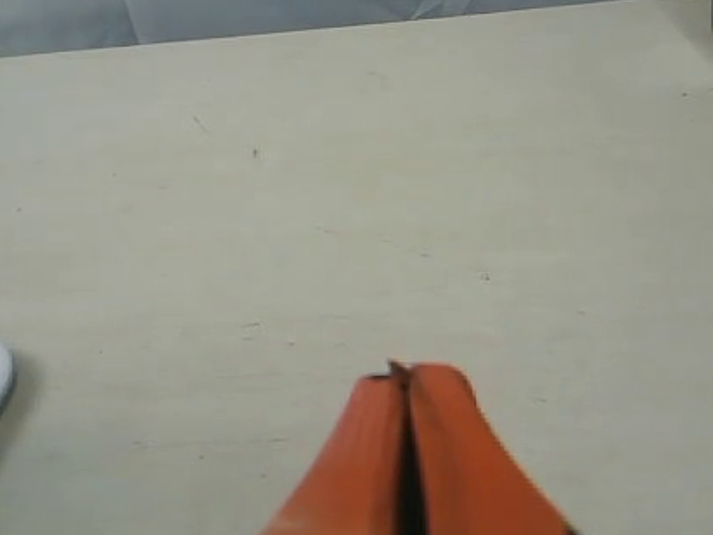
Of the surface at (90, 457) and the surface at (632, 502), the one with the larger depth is the surface at (90, 457).
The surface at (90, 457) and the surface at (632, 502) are 20.9 cm apart.
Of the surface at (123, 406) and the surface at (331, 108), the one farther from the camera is the surface at (331, 108).
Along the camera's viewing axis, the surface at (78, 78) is 63.8 cm out.
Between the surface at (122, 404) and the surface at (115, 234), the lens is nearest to the surface at (122, 404).
